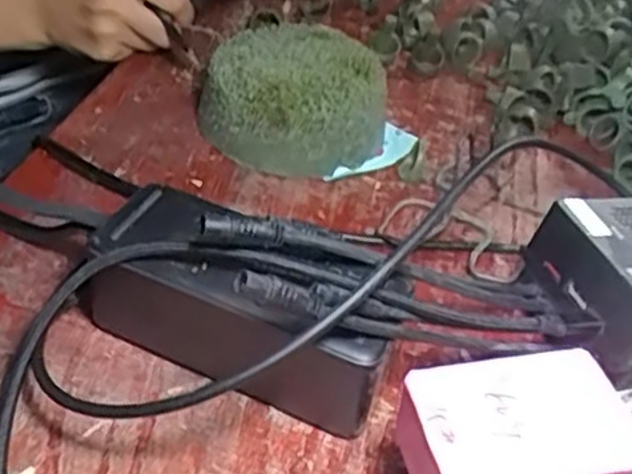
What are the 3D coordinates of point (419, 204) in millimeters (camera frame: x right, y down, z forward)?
(57, -18, 442)

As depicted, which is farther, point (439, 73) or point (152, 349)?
point (439, 73)

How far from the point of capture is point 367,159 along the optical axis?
0.47 meters

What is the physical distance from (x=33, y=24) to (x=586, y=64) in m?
0.36

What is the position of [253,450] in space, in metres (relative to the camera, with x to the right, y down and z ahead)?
(-0.025, 0.084, 0.315)

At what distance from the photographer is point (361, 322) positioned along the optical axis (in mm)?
294

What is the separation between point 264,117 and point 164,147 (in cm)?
6.8

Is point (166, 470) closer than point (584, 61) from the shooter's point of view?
Yes

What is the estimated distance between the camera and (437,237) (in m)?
0.42

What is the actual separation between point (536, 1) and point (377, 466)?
0.41m

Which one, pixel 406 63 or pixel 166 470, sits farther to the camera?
pixel 406 63

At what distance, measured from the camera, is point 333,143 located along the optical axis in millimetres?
436

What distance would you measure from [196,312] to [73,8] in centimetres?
25.5

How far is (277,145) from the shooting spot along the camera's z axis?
0.44 metres

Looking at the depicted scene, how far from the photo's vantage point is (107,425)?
31.4 cm

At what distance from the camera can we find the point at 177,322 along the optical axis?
12.91 inches

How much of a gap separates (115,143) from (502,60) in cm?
27.1

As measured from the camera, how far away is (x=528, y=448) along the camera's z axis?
253 millimetres

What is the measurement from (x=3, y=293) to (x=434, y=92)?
12.04 inches

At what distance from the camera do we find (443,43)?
0.56m

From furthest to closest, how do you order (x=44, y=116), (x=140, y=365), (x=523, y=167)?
1. (x=44, y=116)
2. (x=523, y=167)
3. (x=140, y=365)

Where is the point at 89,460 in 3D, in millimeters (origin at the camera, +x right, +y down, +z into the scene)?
(-86, 85, 304)

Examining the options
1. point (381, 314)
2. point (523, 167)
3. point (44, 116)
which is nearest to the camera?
point (381, 314)
